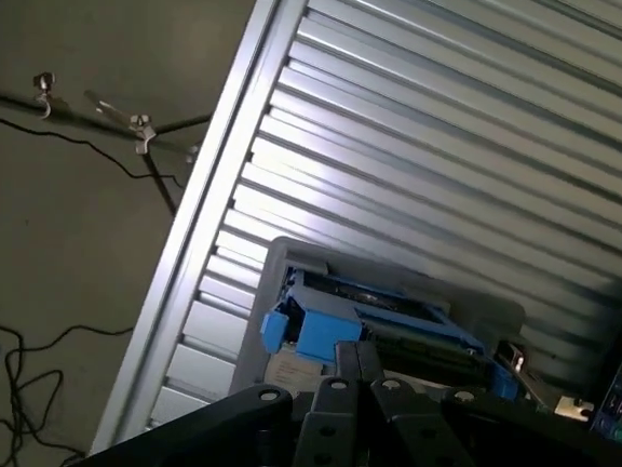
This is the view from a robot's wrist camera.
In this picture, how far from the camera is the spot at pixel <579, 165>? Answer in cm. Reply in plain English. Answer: In this image, the depth of the spot at pixel <579, 165> is roughly 33.8 cm.
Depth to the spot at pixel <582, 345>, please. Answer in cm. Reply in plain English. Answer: The distance from the camera to the spot at pixel <582, 345> is 35.1 cm.
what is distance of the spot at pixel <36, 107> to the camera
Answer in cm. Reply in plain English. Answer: The camera is separated from the spot at pixel <36, 107> by 53.5 cm.
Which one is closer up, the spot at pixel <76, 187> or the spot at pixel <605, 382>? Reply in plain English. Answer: Of the spot at pixel <76, 187> and the spot at pixel <605, 382>, the camera is closer to the spot at pixel <605, 382>.
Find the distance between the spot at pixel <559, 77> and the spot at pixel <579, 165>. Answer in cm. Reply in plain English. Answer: The real-world distance between the spot at pixel <559, 77> and the spot at pixel <579, 165> is approximately 7.3 cm.
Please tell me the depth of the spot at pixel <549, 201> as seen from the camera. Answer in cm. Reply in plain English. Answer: As far as I can tell, the spot at pixel <549, 201> is 34.1 cm from the camera.
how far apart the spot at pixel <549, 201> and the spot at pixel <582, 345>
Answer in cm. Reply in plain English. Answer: The distance separating the spot at pixel <549, 201> and the spot at pixel <582, 345> is roughly 12.7 cm.
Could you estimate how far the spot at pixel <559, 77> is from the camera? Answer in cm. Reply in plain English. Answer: From the viewpoint of this photo, the spot at pixel <559, 77> is 33.3 cm away.
